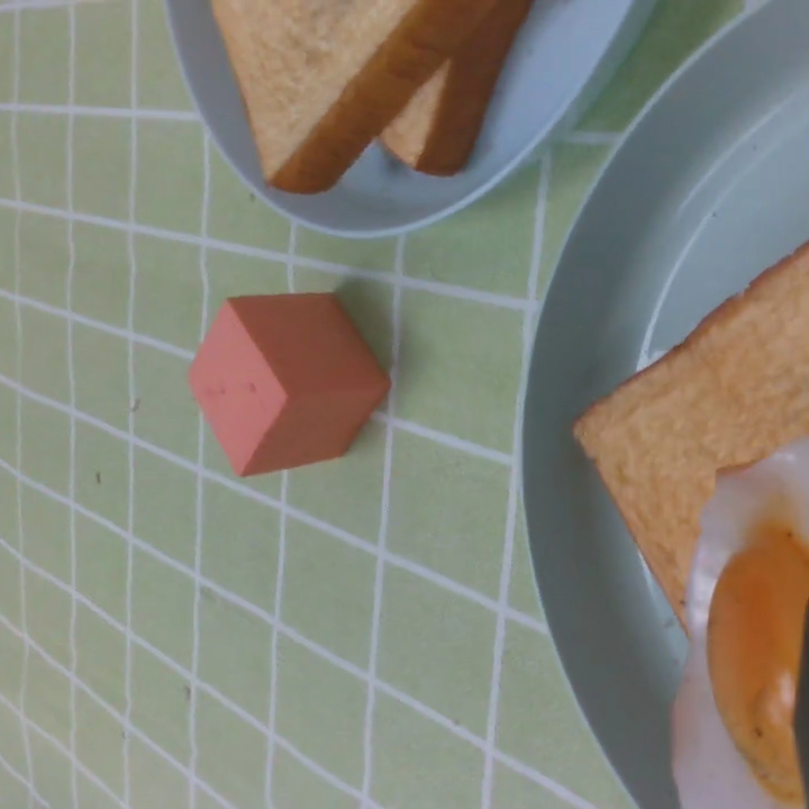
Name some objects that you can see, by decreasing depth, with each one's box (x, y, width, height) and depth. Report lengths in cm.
1. red block: [189, 293, 201, 182]; 25.9 cm
2. toasted bread slice: [382, 0, 149, 175]; 23.9 cm
3. toasted bread slice: [212, 0, 284, 193]; 23.6 cm
4. light blue plate: [167, 0, 490, 237]; 22.5 cm

